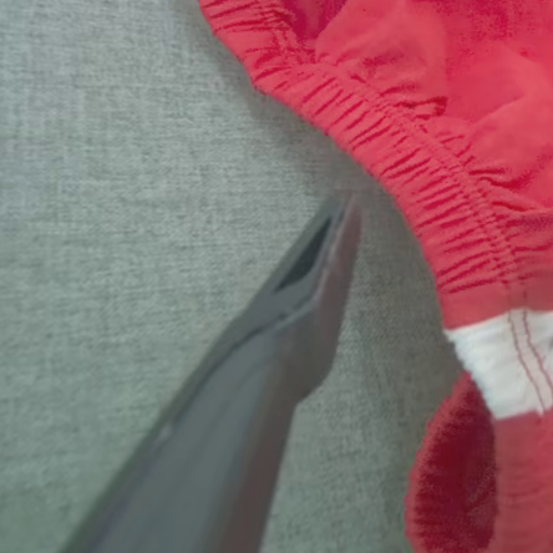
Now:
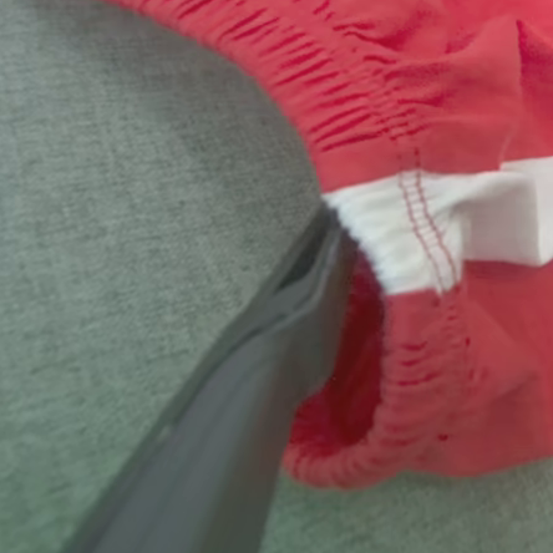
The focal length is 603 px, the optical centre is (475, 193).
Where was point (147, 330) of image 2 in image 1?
[332, 429]
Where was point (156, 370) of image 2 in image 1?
[338, 467]
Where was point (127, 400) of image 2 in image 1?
[315, 492]
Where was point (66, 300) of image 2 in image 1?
hidden
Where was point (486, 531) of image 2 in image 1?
out of view
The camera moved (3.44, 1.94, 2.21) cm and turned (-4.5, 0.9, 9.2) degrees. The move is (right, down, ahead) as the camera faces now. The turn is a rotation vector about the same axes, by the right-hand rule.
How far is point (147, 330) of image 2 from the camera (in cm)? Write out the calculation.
Match in image 1: (332, 429)
Lens distortion: small
Without the rotation = (332, 429) rotated by (4.5, -0.9, -9.2) degrees = (361, 397)
Shift in x = 361 − 147 = 214 px
Pixels from centre = 361 − 475 = -114 px
Depth = (focal length × move right − pixels from centre × move ahead) ÷ shift = (603 × 3.44 − (-114) × 2.21) ÷ 214 = (2074.32 − (-251.94)) ÷ 214 = 2326.26 ÷ 214 = 10.9 cm
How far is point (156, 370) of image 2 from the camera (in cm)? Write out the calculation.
Match in image 1: (338, 467)
Lens distortion: small
Without the rotation = (338, 467) rotated by (4.5, -0.9, -9.2) degrees = (373, 431)
Shift in x = 373 − 156 = 217 px
Pixels from centre = 373 − 475 = -102 px
Depth = (focal length × move right − pixels from centre × move ahead) ÷ shift = (603 × 3.44 − (-102) × 2.21) ÷ 217 = (2074.32 − (-225.42)) ÷ 217 = 2299.74 ÷ 217 = 10.6 cm
